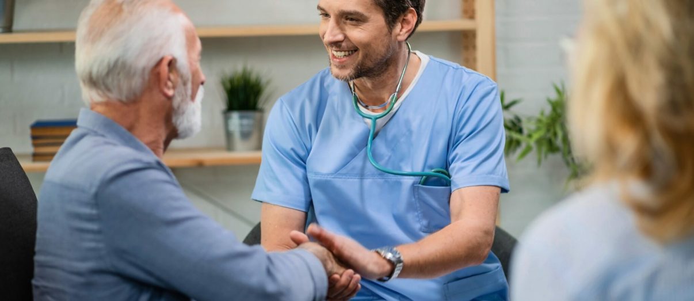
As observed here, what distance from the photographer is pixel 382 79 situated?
6.14ft

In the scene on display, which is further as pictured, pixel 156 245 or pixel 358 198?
pixel 358 198

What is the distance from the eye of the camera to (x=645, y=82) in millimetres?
738

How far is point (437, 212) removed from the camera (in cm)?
177

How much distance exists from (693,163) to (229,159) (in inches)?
88.6

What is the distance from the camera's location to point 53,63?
317 centimetres

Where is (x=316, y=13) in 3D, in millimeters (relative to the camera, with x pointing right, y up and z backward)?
(-118, 523, -3170)

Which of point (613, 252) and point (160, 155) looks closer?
point (613, 252)

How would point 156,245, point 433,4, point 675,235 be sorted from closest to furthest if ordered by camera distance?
point 675,235 < point 156,245 < point 433,4

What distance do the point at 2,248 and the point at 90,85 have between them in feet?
1.03

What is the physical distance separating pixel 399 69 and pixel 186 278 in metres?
0.88

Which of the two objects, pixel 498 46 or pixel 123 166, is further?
pixel 498 46

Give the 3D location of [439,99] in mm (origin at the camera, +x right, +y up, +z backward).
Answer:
(207, 114, -1849)

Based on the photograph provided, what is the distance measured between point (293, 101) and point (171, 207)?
0.77 meters

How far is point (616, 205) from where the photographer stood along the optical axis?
79 centimetres

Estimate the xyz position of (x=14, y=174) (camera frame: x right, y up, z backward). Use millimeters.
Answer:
(-618, -44, -1541)

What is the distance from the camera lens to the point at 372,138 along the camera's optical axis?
1803 millimetres

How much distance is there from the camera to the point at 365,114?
184 cm

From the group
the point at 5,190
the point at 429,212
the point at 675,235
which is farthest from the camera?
the point at 429,212

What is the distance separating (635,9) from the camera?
2.46ft

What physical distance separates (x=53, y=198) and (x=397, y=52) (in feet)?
3.04

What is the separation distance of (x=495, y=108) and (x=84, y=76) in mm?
923

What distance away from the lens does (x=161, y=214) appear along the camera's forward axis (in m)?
1.17
